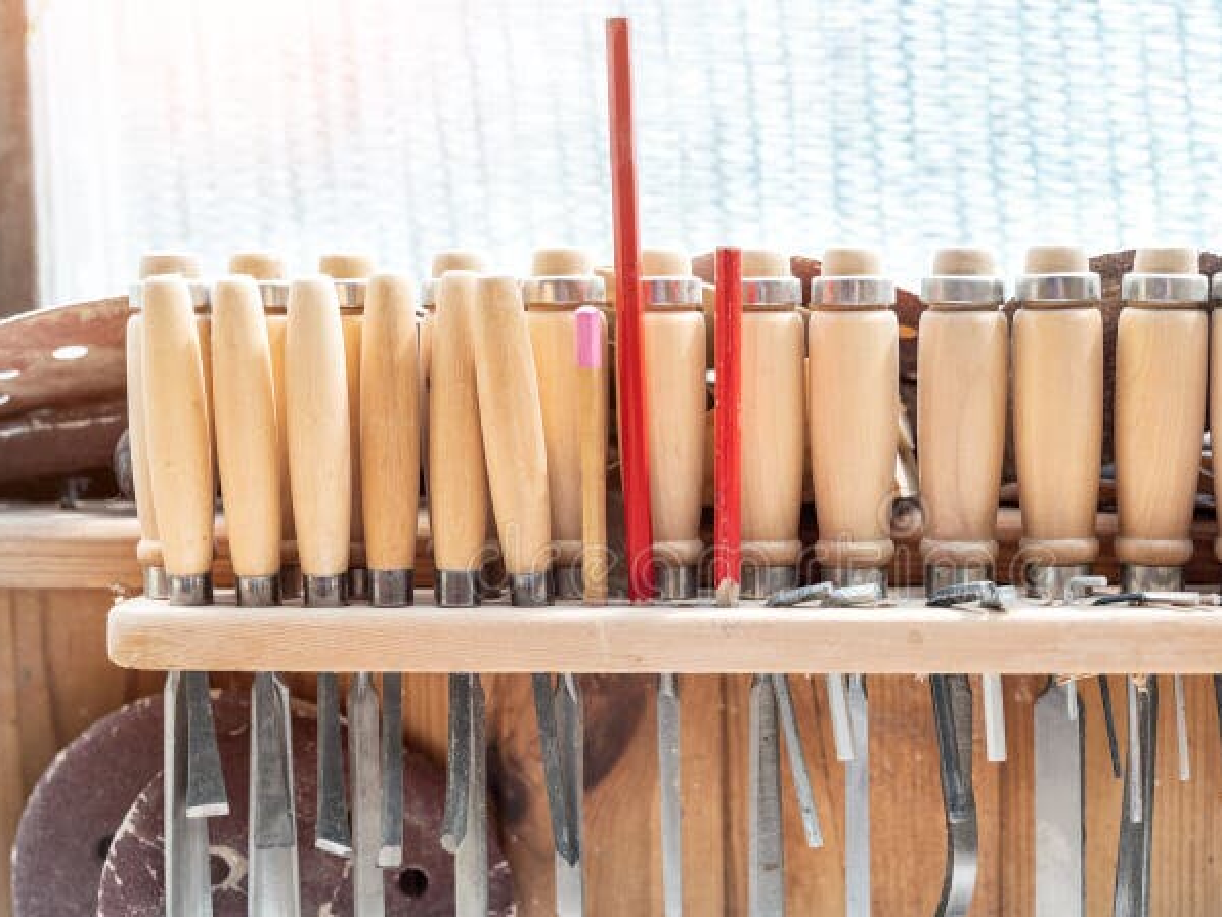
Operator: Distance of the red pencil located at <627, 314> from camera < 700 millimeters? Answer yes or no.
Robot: no
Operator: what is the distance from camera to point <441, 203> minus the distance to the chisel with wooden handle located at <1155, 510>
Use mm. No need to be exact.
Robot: about 172 millimeters
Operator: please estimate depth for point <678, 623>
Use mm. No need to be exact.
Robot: about 876 millimeters
